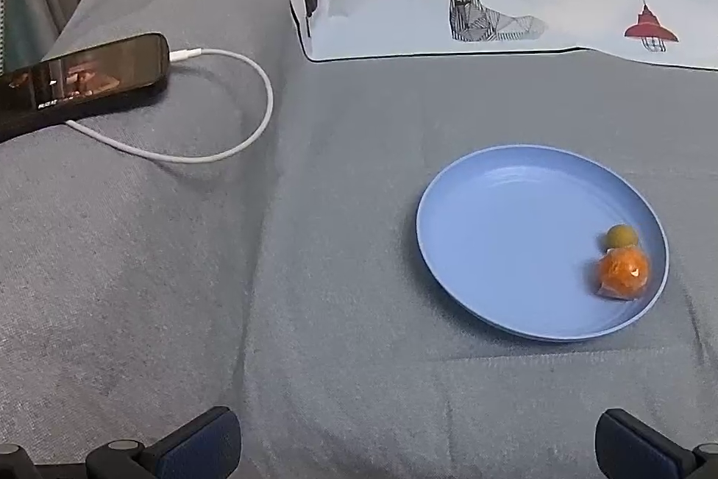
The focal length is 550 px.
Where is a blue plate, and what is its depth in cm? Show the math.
Location: (497, 260)
Opposite edges: (415, 218), (668, 268)
Apparent span = √((668 − 415)² + (268 − 218)²) = 258 px
Actual span ≈ 20.1 cm
Depth = focal length × actual span / apparent span = 550 × 20.1 / 258 = 42.8 cm
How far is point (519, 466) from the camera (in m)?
0.330
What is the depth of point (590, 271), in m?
0.410
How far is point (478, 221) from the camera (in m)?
0.439
